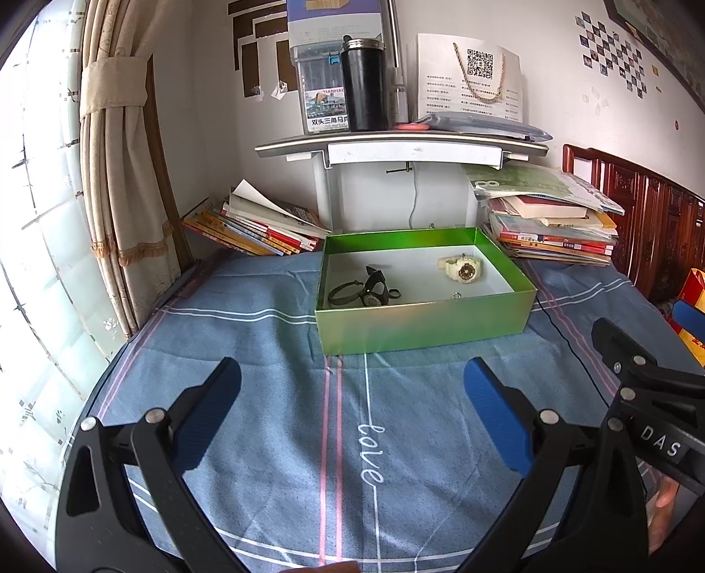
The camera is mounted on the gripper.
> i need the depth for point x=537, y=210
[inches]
15.1
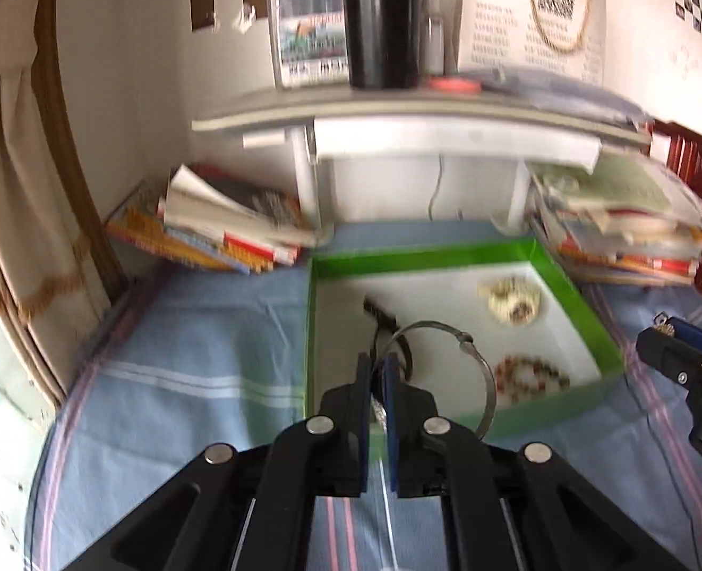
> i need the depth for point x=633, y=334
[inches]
11.8
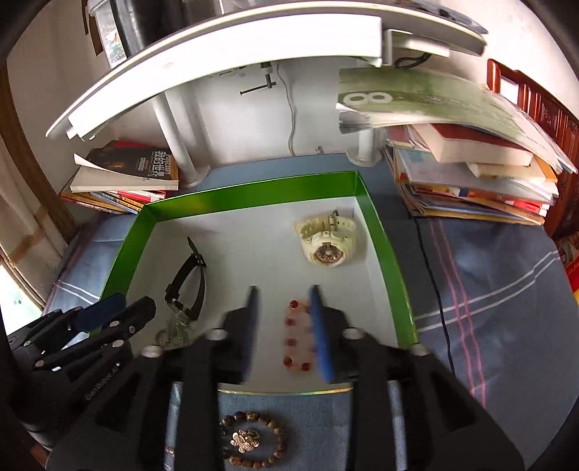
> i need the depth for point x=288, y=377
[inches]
6.5
